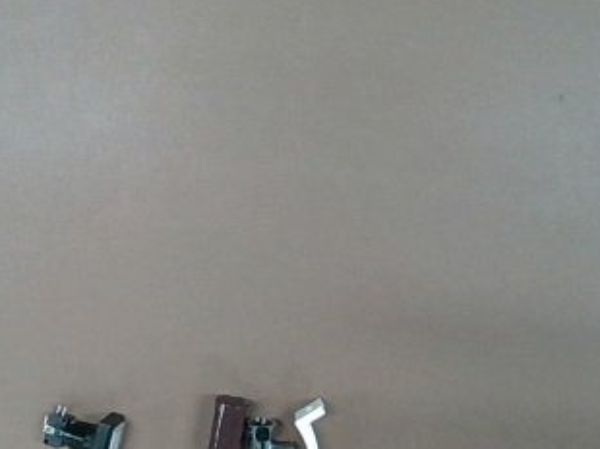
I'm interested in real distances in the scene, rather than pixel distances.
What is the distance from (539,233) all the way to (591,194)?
50 millimetres

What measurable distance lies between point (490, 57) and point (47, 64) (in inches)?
13.70

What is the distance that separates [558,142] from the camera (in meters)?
0.629

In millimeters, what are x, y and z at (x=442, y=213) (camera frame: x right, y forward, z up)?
(111, 624, 7)

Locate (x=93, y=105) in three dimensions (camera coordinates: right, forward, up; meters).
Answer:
(-0.166, 0.597, 0.095)

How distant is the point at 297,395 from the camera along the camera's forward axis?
2.036ft

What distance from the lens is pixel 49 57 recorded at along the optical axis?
592 mm

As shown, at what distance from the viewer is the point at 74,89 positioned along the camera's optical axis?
59.5 centimetres

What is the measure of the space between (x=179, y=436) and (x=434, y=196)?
28.8 centimetres

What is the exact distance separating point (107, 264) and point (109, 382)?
0.100 m

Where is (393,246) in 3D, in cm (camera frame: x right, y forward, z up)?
(7.4, 62.2, -1.9)

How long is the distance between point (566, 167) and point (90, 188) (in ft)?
1.244

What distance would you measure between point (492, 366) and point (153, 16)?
1.289 ft

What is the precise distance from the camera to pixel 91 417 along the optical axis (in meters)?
0.608

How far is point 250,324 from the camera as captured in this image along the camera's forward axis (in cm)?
61.5

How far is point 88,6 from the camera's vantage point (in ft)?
1.948

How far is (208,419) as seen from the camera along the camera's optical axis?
0.616 meters

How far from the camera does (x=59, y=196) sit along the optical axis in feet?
1.962
